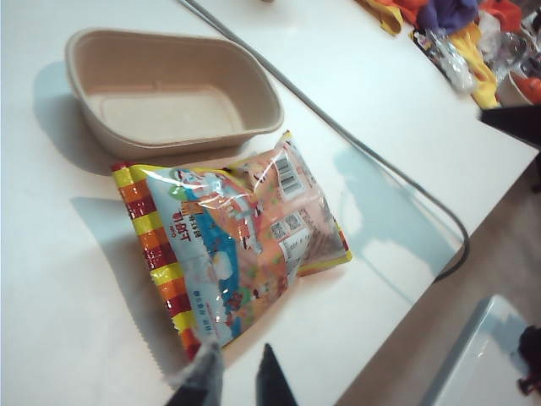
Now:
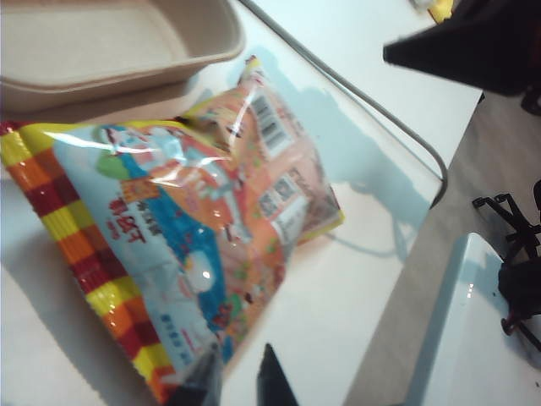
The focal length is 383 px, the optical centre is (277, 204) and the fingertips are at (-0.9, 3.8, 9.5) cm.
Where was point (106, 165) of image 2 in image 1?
[175, 191]
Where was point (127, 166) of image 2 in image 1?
[186, 193]
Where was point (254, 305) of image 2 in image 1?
[260, 300]
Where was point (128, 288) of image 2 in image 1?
[176, 270]
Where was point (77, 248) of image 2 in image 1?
[150, 241]
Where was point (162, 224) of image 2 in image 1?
[202, 231]
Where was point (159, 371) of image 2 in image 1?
[188, 330]
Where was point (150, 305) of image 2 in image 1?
[188, 283]
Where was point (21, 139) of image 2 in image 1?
[129, 173]
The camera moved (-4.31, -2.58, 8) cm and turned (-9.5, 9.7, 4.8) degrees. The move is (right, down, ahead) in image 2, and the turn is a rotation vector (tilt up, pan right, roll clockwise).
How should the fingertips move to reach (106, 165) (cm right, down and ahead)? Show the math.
Match in image 1: (175, 191)
Lens distortion: small
Corrected for the turn = (175, 191) rotated by (9.5, -9.7, -4.8) degrees = (95, 136)
Disparity in y = 136 - 165 = -29 px
Pixels from centre = 136 - 204 = -68 px
Depth = (focal length * move down - pixels from centre * move ahead) / disparity = (383 * (-2.58) - (-68) * 8) / (-29) = (-988.14 - (-544)) / (-29) = -444.14 / (-29) = 15.3 cm
Right of the camera = (x - centre x) * depth / focal length = (106 - 277) * 15.3 / 383 = -6.8 cm
Down from the camera = (y - centre y) * depth / focal length = (165 - 204) * 15.3 / 383 = -1.6 cm
Offset = (right, down, depth) - fingertips = (-6.8, -1.6, 15.3) - (-0.9, 3.8, 9.5) = (-5.9, -5.4, 5.8) cm
Would the fingertips close on that exact spot? no
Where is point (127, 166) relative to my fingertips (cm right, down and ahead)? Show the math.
Match in image 1: (186, 193)
Lens distortion: small
Corrected for the turn = (186, 193) rotated by (9.5, -9.7, -4.8) degrees = (108, 137)
Disparity in y = 137 - 166 = -29 px
Pixels from centre = 137 - 204 = -67 px
Depth = (focal length * move down - pixels from centre * move ahead) / disparity = (383 * (-2.58) - (-67) * 8) / (-29) = (-988.14 - (-536)) / (-29) = -452.14 / (-29) = 15.6 cm
Right of the camera = (x - centre x) * depth / focal length = (127 - 277) * 15.6 / 383 = -6.1 cm
Down from the camera = (y - centre y) * depth / focal length = (166 - 204) * 15.6 / 383 = -1.5 cm
Offset = (right, down, depth) - fingertips = (-6.1, -1.5, 15.6) - (-0.9, 3.8, 9.5) = (-5.2, -5.3, 6.1) cm
Would the fingertips close on that exact spot? no
